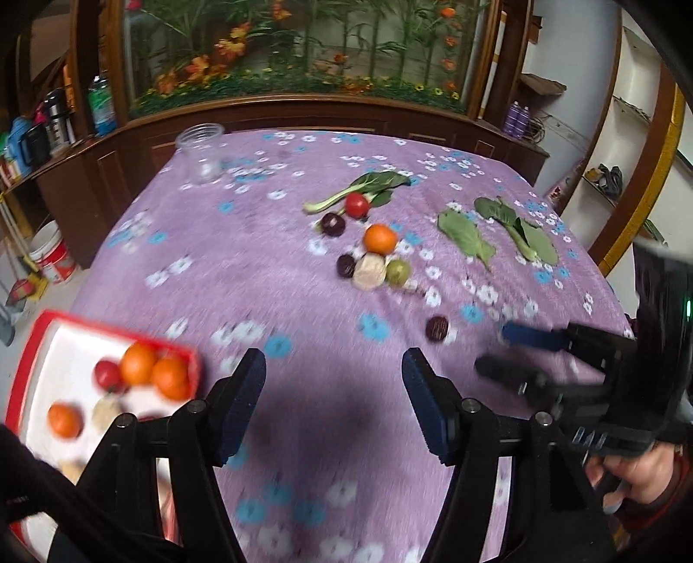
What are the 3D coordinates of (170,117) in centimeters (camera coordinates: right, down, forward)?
(-72.7, -74.4, 85.3)

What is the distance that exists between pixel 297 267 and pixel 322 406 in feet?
0.464

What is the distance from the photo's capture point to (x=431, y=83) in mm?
1025

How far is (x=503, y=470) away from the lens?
14.7 centimetres

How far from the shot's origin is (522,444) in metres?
0.057

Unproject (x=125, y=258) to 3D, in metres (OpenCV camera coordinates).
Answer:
(-0.253, -0.031, 0.253)

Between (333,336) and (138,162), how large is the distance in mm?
1373

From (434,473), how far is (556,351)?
13.1cm

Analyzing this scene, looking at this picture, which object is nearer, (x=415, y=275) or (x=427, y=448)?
(x=427, y=448)

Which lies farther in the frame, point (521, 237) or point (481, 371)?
point (521, 237)

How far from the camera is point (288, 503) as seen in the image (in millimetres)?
134

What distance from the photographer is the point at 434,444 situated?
7.1cm

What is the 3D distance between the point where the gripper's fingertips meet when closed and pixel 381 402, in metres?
0.090

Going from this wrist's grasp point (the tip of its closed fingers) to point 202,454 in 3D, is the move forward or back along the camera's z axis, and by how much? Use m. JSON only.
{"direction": "back", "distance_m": 0.076}

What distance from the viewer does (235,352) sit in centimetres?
20.6

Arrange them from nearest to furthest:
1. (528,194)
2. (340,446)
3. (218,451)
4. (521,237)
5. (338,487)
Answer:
(218,451)
(338,487)
(340,446)
(521,237)
(528,194)

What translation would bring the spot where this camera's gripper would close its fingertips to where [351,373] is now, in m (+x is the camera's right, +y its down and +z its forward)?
(0.015, 0.037, 0.074)

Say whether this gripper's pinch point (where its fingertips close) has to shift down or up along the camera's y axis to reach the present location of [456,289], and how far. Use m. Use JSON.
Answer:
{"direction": "up", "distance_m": 0.029}

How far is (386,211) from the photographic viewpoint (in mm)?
356

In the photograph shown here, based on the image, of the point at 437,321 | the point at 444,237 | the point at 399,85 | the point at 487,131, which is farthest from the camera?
the point at 487,131

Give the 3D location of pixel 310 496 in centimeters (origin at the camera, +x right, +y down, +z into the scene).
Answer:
(-1.5, 14.5, 13.9)

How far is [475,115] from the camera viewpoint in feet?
3.636

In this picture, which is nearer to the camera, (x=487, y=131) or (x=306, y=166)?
(x=306, y=166)

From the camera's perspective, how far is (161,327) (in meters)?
0.210

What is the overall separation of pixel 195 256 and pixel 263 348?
14.1 centimetres

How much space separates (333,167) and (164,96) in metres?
1.078

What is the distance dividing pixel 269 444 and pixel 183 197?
0.359 meters
